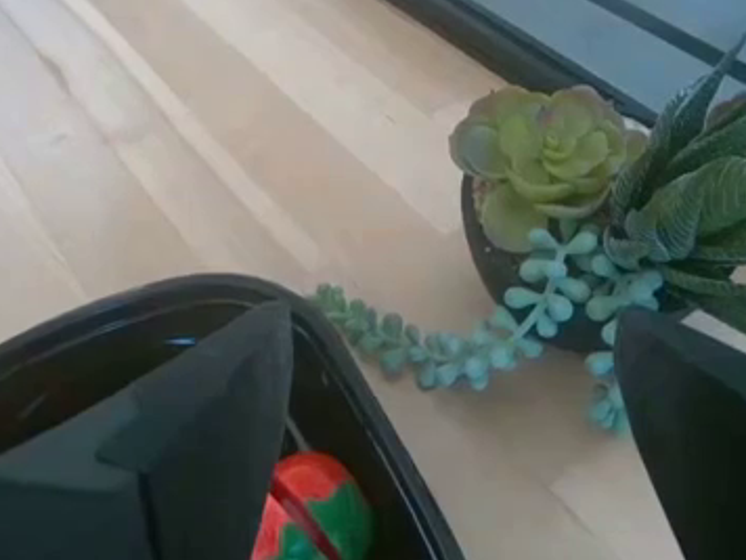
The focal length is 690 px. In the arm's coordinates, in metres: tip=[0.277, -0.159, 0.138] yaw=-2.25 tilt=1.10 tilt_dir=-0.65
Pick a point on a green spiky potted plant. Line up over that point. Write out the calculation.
Green spiky potted plant: pixel (621, 214)
Going straight down, the gripper lands at: (451, 557)
Error right in the picture ≈ 0.058 m
Error up in the picture ≈ 0.091 m
Picture right, in the arm's axes = (cos(yaw), sin(yaw)) = (cos(-2.25), sin(-2.25)) = (-0.628, -0.778)
Picture up, in the arm's axes = (-sin(yaw), cos(yaw)) = (0.778, -0.628)
Move = error right × picture right + error up × picture up = 0.058 × (-0.628, -0.778) + 0.091 × (0.778, -0.628) = (0.034, -0.102) m
Target = tip + move = (0.277, -0.159) + (0.034, -0.102) = (0.311, -0.261) m
Distance to move = √(0.034² + (-0.102)²) = 0.108 m
Lined up to begin with (within 0.02 m)? 0.108 ≥ 0.02, so no
